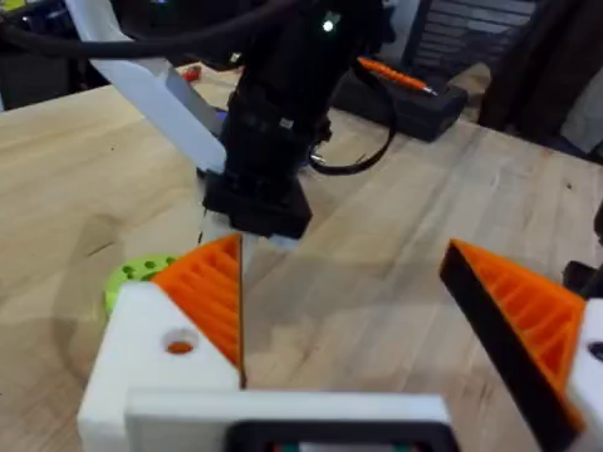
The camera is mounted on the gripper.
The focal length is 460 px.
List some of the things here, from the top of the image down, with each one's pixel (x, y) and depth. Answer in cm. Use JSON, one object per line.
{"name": "orange pen", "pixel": [378, 68], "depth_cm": 81.3}
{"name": "small red object", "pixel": [194, 73], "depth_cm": 85.2}
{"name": "black box", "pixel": [422, 116], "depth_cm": 74.4}
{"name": "lime green plastic object", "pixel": [141, 269], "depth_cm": 38.9}

